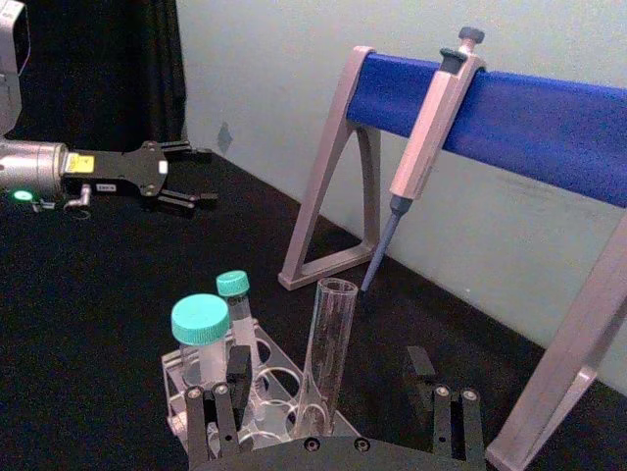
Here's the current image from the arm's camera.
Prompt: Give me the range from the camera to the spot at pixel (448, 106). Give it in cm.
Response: 29.9 cm.

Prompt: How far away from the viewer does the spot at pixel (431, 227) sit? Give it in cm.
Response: 50.6 cm.

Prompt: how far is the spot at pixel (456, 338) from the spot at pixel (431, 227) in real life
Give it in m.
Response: 0.149 m.

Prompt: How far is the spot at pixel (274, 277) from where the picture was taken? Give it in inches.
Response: 19.5 in.

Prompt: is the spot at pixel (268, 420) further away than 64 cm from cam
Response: Nope.

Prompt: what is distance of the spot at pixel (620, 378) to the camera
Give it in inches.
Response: 14.7 in.

